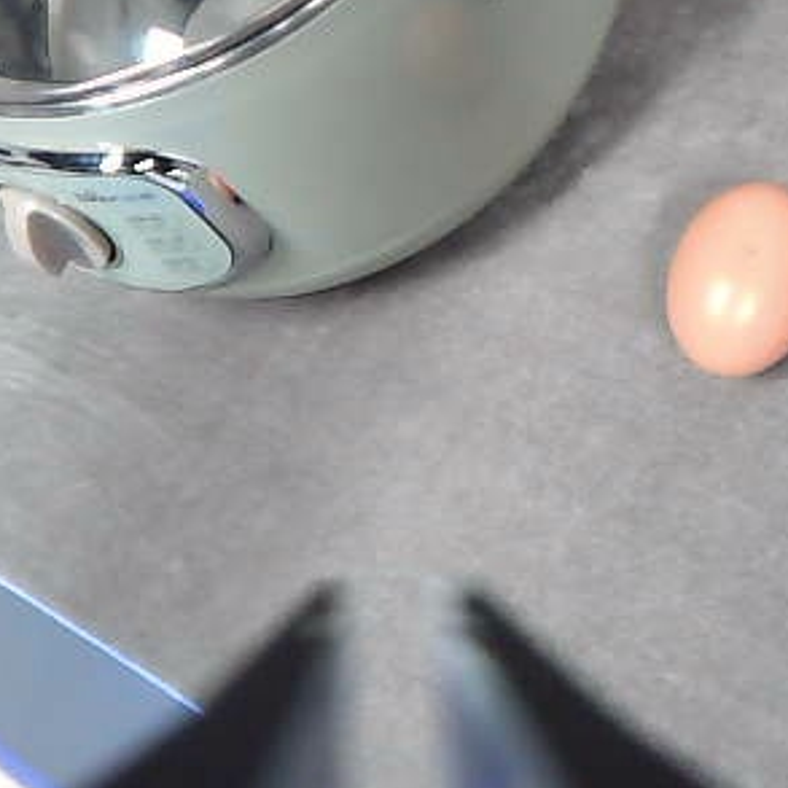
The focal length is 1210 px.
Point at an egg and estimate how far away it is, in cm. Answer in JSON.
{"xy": [746, 281], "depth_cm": 34.6}
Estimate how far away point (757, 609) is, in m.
0.344
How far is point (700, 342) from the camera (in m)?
0.356
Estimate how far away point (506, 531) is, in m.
0.379
